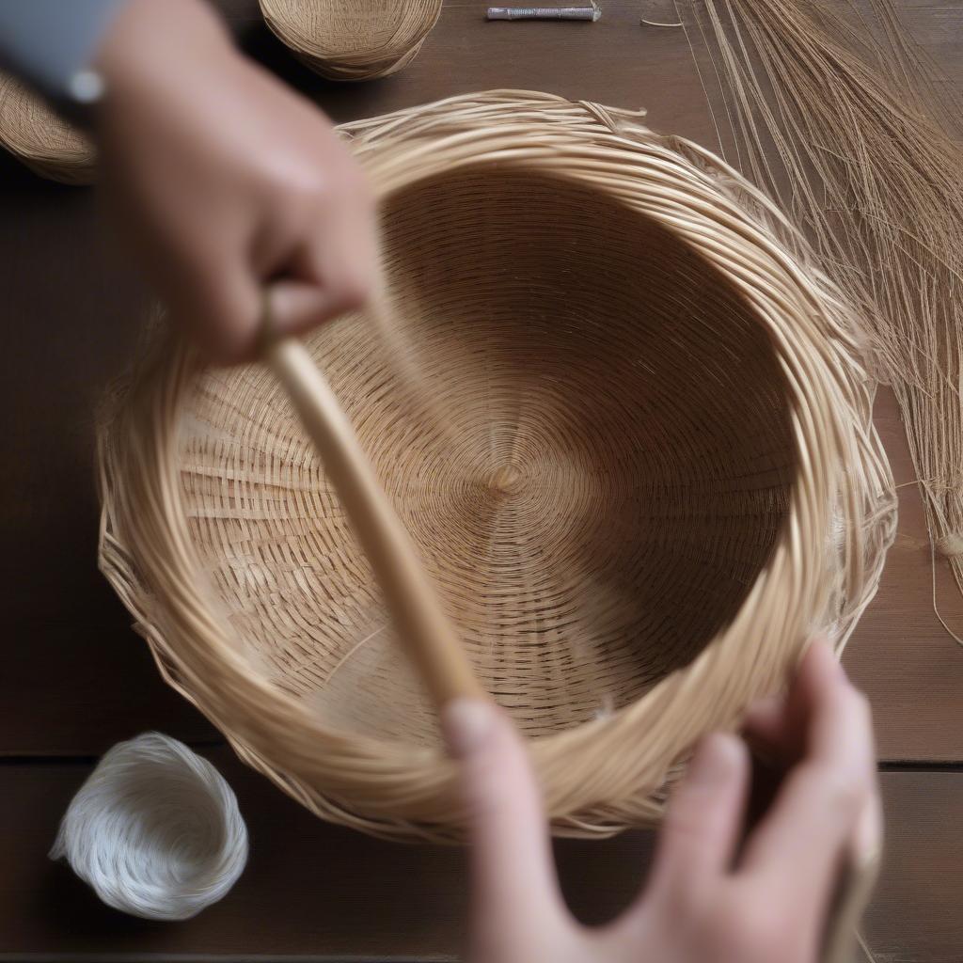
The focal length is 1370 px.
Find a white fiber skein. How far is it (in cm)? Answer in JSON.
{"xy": [154, 830], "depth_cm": 52.0}
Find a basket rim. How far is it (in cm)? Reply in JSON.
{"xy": [775, 582], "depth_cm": 44.0}
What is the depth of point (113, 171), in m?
0.379
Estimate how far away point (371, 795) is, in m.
0.431
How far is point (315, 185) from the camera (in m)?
0.387
